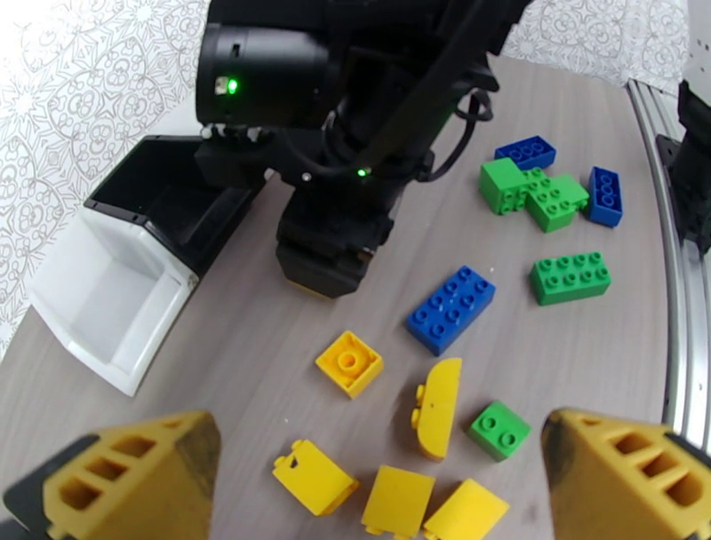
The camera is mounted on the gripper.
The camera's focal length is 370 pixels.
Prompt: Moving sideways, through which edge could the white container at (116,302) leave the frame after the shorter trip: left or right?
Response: Left.

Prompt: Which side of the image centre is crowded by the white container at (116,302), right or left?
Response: Left.

